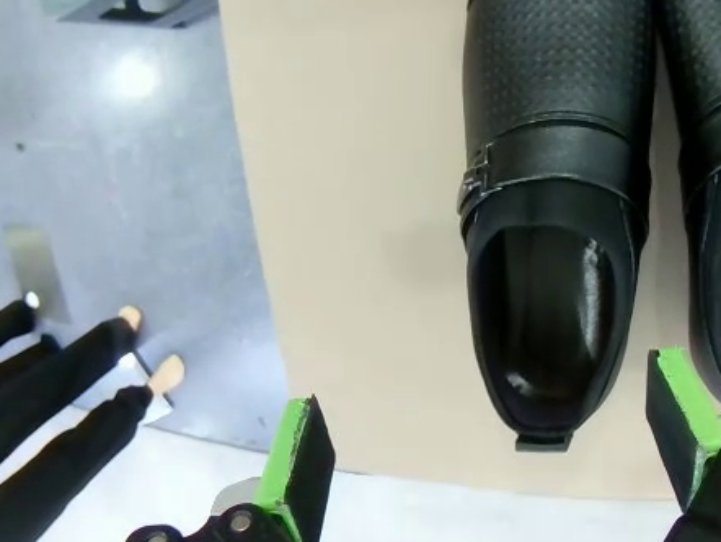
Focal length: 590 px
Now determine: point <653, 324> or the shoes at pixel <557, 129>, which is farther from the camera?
point <653, 324>

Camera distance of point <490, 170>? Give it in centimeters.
22.2

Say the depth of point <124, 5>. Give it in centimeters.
121.7

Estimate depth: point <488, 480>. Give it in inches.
15.2

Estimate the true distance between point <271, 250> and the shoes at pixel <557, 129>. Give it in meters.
0.217

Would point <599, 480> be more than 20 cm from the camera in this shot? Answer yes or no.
Yes

